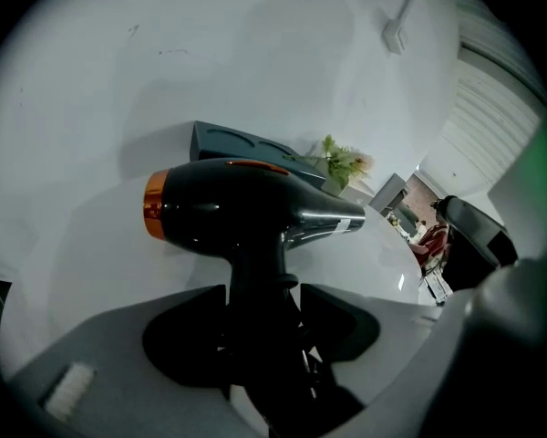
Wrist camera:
less depth (pixel (142, 241) vs pixel (174, 106)) ... Pixel (142, 241).
pixel (387, 236) vs pixel (145, 154) closest ... Pixel (145, 154).
pixel (357, 134) distance to camera ... 42 cm.
pixel (208, 99) depth from viewpoint ... 18 cm.
pixel (376, 271) z-depth ... 31 cm.
